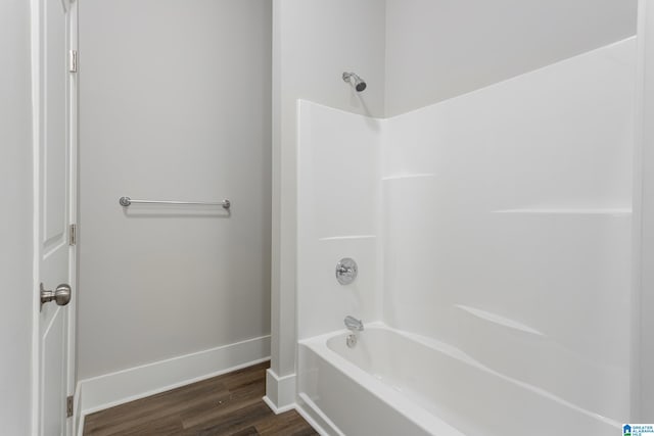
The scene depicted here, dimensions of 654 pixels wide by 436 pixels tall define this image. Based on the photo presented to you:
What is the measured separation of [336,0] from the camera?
1.88 m

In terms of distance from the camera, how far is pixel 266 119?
222 cm

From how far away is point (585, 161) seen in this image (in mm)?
1155

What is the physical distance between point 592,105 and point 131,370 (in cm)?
252

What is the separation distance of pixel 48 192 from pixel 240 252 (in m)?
1.28

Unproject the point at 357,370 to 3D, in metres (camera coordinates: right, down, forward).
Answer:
(0.14, 0.71, 1.44)

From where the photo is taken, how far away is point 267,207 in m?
2.24

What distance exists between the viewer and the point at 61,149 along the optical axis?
113cm

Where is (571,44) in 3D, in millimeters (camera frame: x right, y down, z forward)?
(976, -693, 1233)

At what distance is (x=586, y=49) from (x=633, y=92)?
0.89 ft

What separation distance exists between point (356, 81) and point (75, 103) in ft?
4.83

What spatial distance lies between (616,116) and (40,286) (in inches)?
71.9

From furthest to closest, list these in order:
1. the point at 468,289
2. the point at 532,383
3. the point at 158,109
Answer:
the point at 158,109 > the point at 468,289 > the point at 532,383

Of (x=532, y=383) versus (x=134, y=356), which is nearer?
(x=532, y=383)

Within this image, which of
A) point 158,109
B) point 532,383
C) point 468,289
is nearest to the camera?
point 532,383

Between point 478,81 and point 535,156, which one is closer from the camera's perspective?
point 535,156

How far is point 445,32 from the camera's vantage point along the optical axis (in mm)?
1727

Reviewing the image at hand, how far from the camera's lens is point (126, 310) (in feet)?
5.71

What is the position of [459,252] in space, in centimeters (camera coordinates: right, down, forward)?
(68, 18, 158)

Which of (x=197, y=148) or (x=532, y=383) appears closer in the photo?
(x=532, y=383)

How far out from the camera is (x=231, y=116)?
2074mm

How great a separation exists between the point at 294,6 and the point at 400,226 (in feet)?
4.57

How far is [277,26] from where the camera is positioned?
1.70 meters
